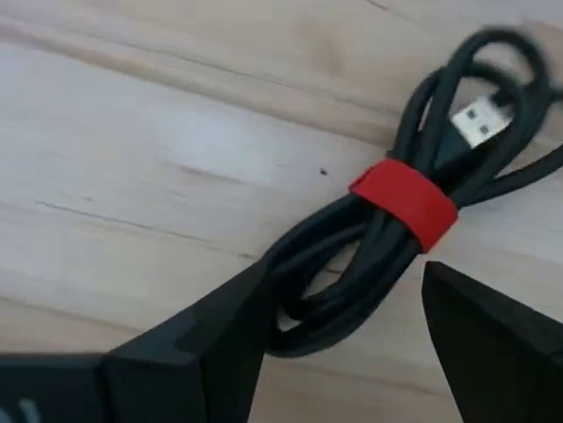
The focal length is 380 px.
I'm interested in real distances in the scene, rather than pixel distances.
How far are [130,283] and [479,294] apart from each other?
0.099m

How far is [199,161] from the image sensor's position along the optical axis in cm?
12.6

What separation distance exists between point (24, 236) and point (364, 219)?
10.2 cm

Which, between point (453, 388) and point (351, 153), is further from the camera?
point (351, 153)

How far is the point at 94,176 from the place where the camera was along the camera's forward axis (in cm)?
12.4

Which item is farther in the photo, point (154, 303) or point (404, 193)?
point (154, 303)

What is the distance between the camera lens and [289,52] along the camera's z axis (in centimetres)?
13.0

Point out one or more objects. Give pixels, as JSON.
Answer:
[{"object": "red tie", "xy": [404, 202]}]

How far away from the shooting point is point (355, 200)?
0.357 feet

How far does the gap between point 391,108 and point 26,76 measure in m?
0.117

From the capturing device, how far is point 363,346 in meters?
0.124

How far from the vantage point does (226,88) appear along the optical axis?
0.128 m

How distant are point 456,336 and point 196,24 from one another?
12.2 centimetres

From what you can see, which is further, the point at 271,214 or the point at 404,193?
the point at 271,214

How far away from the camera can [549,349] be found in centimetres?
5.7

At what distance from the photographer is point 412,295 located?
0.412 ft

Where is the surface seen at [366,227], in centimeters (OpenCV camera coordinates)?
(2.4, 0.4, 10.6)

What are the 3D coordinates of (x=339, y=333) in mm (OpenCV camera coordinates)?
(17, 34, 107)
